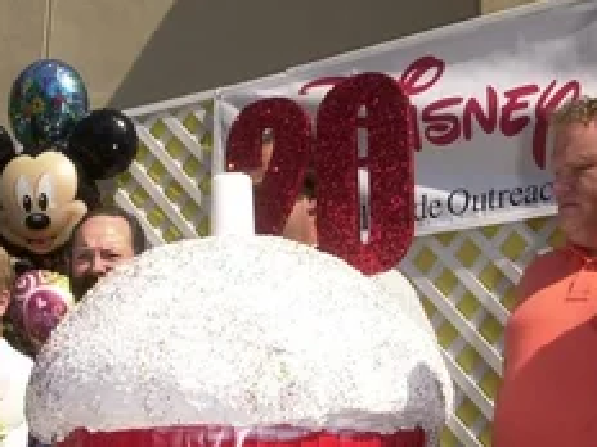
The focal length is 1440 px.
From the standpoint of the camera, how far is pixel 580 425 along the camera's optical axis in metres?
2.01

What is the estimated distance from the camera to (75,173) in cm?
515

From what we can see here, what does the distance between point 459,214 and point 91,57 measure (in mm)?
5413

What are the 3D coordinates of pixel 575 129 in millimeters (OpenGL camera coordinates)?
(421, 143, -2230)

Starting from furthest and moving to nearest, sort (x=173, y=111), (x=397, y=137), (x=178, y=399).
(x=173, y=111) > (x=397, y=137) > (x=178, y=399)

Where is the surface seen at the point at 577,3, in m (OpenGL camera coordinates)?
(0.65, 0.51, -3.41)

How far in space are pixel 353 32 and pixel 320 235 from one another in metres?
5.53

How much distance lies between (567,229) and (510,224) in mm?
1288

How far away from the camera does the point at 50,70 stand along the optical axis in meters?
5.76

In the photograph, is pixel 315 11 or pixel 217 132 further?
pixel 315 11

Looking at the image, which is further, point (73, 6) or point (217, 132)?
point (73, 6)

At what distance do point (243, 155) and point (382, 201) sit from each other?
322 mm

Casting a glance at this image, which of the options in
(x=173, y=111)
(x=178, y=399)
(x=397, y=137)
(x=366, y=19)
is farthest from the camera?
(x=366, y=19)

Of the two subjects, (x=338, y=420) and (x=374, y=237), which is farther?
(x=374, y=237)

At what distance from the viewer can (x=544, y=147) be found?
3.47 m

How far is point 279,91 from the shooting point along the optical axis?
3.94 meters

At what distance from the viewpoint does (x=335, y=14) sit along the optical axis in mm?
7507

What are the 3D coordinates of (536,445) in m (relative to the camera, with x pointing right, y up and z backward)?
(0.33, -0.31, -2.03)

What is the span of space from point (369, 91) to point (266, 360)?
26.2 inches

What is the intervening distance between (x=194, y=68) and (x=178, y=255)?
260 inches

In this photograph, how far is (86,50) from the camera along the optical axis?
28.5 ft

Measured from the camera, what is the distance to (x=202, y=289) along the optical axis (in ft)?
4.74

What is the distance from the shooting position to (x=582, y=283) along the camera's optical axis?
7.12 ft
